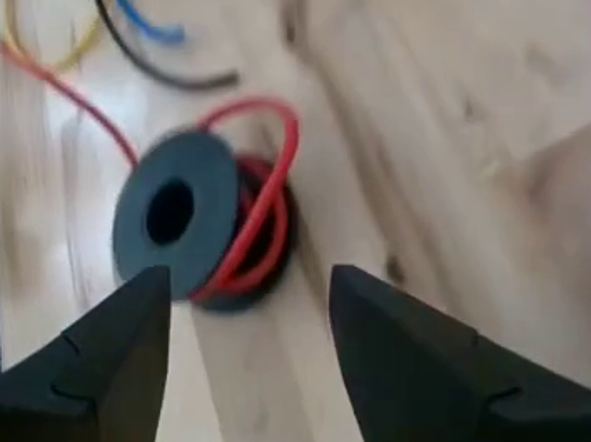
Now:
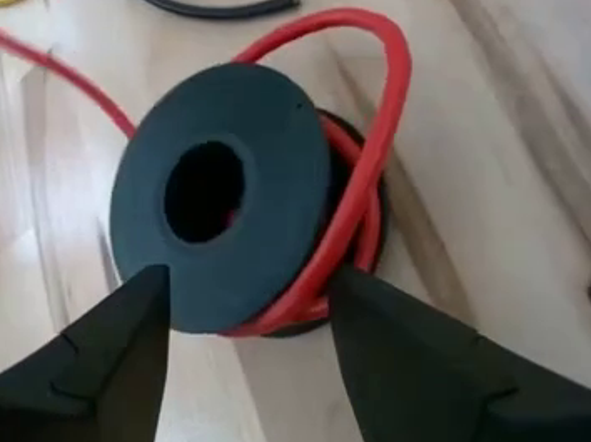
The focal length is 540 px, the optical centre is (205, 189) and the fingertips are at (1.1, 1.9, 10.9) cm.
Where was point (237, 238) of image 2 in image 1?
[187, 242]
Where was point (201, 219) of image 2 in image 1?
[168, 230]
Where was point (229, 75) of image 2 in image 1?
[190, 139]
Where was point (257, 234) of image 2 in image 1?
[199, 238]
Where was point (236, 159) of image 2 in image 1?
[190, 192]
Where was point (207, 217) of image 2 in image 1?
[172, 228]
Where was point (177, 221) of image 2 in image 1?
[154, 231]
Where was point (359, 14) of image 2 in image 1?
[269, 101]
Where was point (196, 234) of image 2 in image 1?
[164, 240]
